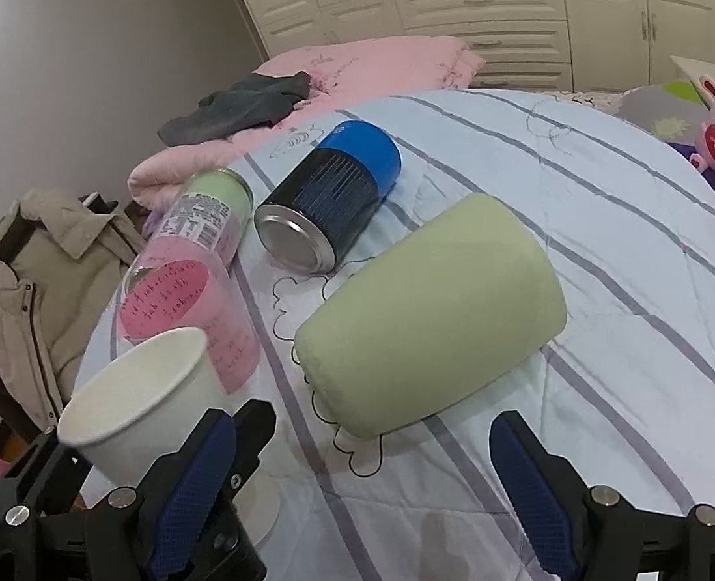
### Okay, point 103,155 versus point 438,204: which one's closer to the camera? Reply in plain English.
Between point 103,155 and point 438,204, the one more in the foreground is point 438,204.

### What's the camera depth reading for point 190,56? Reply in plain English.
The z-distance from the camera to point 190,56 is 2.57 metres.

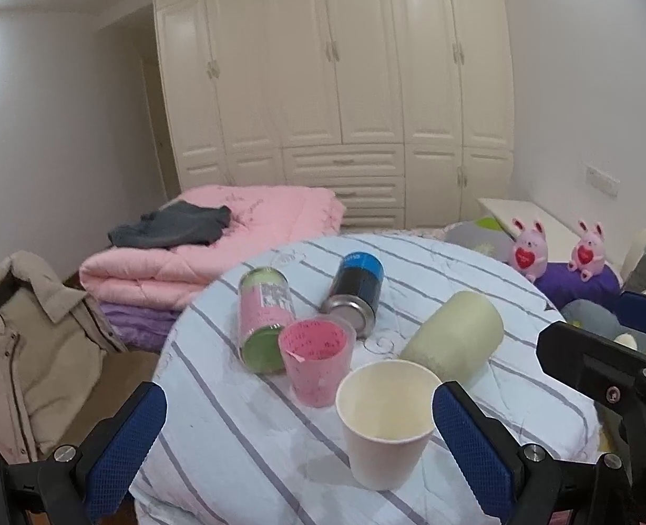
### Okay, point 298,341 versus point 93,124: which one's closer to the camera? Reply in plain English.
Between point 298,341 and point 93,124, the one more in the foreground is point 298,341.

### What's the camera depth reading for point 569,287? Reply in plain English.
The z-distance from the camera to point 569,287 is 0.67 metres.

